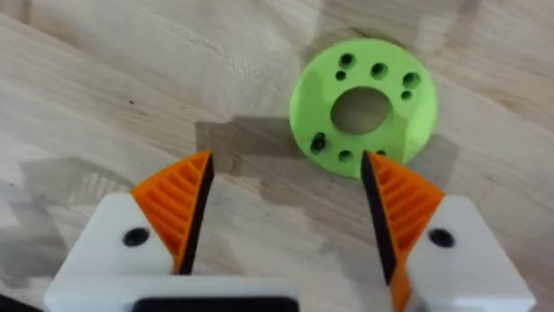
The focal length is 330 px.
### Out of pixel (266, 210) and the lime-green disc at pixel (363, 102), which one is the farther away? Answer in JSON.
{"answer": "pixel (266, 210)"}

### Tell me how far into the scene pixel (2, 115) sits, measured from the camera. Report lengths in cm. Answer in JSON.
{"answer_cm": 25.3}

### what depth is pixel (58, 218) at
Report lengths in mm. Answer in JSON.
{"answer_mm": 289}

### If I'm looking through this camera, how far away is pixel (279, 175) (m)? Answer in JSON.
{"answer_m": 0.246}

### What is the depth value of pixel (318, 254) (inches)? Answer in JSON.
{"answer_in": 10.7}

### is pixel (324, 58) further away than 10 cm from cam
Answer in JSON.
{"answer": true}

